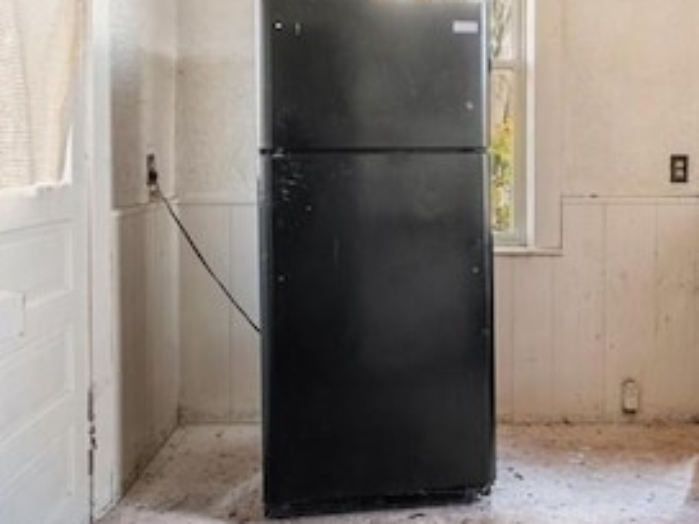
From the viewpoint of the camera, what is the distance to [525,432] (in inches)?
138

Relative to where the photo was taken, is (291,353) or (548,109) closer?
(291,353)

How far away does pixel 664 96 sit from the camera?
11.3 ft

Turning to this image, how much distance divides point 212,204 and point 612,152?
1.69m

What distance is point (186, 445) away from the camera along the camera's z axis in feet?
11.3

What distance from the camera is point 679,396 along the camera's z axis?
3.55 metres

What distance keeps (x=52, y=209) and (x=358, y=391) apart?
1.07 meters

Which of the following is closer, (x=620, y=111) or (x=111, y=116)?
(x=111, y=116)

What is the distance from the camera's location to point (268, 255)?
2.67 meters

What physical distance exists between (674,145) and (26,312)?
2568 millimetres

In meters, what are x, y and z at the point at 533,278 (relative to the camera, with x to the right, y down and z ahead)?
(0.78, 0.06, 3.53)

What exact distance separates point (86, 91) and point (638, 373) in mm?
2437

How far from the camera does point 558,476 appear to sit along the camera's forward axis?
9.99 feet

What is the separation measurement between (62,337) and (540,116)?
2035mm

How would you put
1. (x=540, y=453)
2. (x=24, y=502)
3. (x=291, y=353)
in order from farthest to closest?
(x=540, y=453), (x=291, y=353), (x=24, y=502)

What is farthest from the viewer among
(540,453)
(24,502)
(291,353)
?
(540,453)

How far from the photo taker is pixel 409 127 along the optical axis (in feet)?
8.71

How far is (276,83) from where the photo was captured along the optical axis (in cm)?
260

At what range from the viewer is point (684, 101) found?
343cm

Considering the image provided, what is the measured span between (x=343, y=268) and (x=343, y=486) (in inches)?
27.2

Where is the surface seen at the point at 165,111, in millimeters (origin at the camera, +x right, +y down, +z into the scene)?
(-727, -608, 3412)

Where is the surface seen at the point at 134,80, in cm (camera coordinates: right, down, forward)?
(-75, -65, 302)

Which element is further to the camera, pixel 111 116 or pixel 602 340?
pixel 602 340
